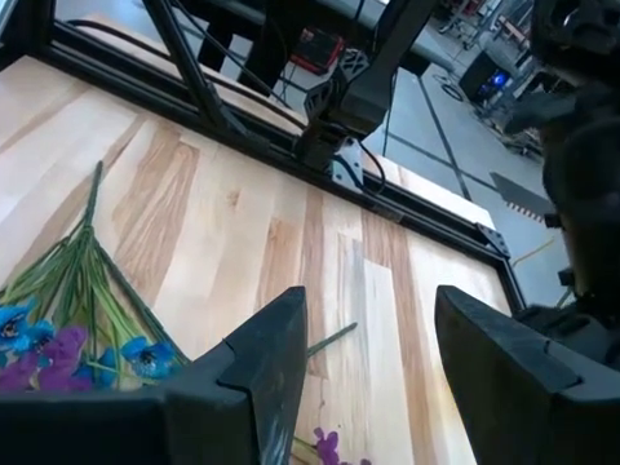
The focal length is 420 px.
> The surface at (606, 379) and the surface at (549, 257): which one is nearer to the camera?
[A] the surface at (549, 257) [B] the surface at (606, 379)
B
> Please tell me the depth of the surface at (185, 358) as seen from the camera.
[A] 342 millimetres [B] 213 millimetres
A
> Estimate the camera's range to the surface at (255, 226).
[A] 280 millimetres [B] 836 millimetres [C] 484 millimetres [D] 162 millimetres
C
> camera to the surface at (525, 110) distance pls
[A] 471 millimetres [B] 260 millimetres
B
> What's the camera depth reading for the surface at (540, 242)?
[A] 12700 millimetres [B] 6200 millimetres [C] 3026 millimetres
C
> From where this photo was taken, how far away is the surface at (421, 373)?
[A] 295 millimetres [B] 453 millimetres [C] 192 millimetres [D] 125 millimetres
B
